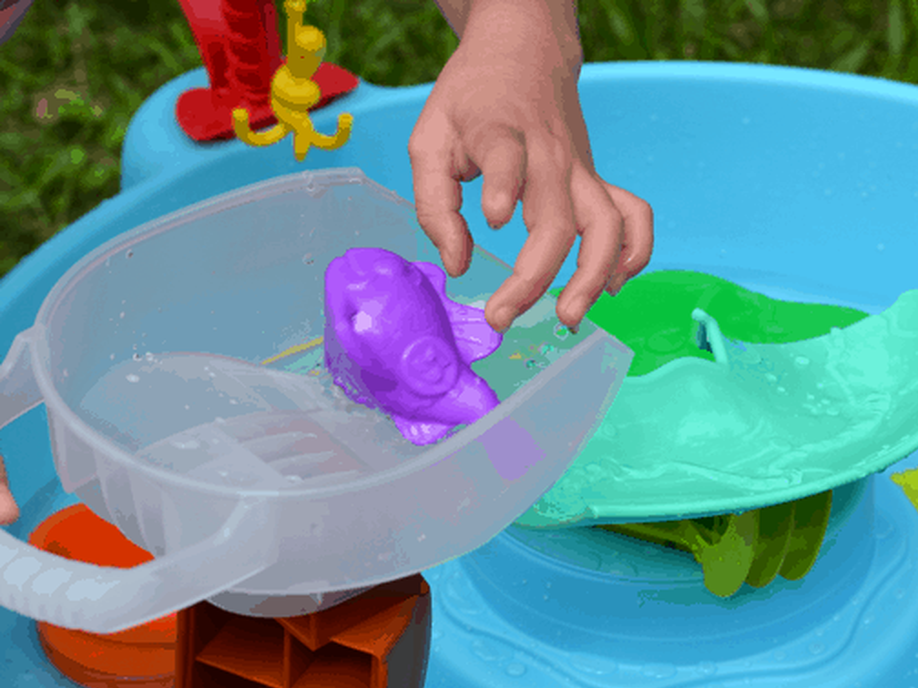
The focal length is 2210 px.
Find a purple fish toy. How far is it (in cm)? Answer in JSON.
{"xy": [405, 343], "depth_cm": 75.4}
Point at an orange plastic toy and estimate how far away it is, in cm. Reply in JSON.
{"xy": [112, 650], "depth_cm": 93.7}
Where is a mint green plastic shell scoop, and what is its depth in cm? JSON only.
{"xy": [773, 412], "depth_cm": 86.9}
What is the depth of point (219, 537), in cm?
63.1
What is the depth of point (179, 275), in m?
0.80
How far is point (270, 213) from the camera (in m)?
0.83
